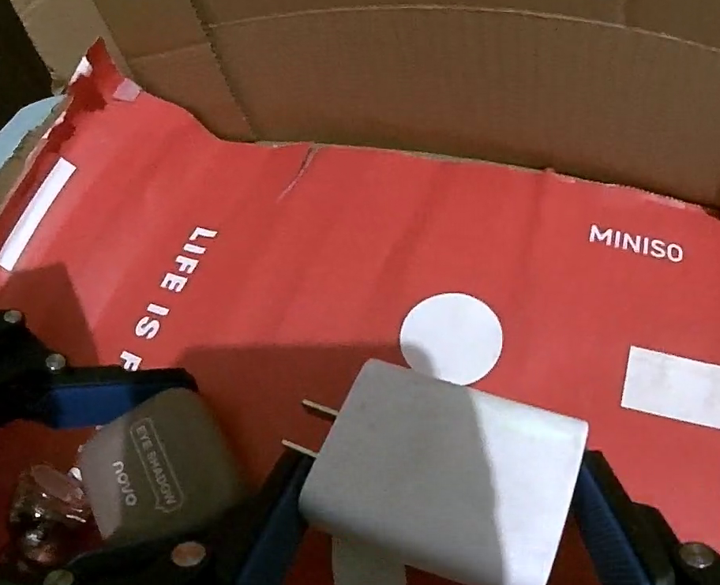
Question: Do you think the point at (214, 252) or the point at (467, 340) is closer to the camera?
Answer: I'd say the point at (467, 340).

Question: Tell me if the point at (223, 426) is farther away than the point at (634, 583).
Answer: yes

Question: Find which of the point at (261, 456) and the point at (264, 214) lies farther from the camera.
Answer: The point at (264, 214) is the more distant one.

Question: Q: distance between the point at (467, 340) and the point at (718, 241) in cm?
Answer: approx 10.1 centimetres

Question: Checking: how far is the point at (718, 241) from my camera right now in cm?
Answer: About 13.9 centimetres.

